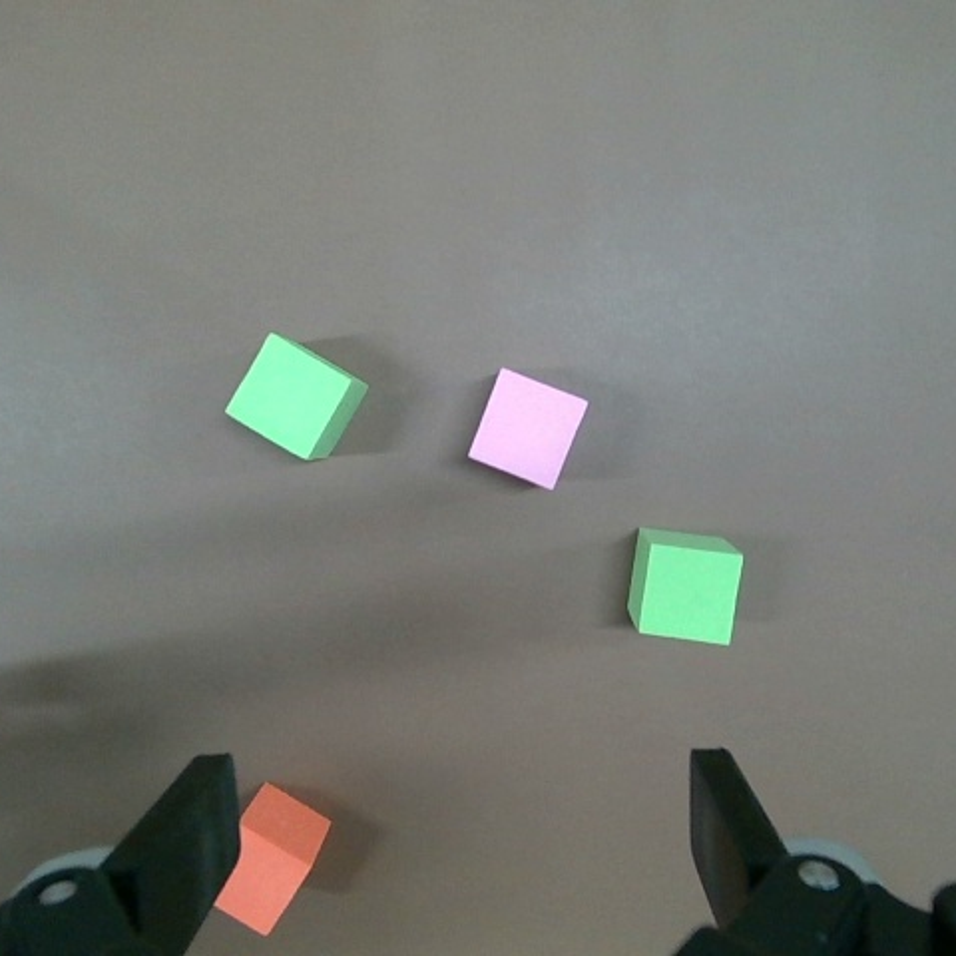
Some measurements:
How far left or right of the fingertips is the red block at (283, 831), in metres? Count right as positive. -0.149
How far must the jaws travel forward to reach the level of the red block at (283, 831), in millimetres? 350
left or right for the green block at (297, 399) left
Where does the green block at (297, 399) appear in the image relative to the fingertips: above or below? Above
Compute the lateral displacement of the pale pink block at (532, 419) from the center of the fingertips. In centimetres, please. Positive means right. +2.4
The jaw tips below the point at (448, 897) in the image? No
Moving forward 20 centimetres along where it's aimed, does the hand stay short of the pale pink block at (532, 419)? Yes
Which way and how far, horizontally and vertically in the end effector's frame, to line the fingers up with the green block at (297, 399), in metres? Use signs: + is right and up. [-0.124, +0.073]
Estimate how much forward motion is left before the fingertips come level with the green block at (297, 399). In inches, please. 13.1
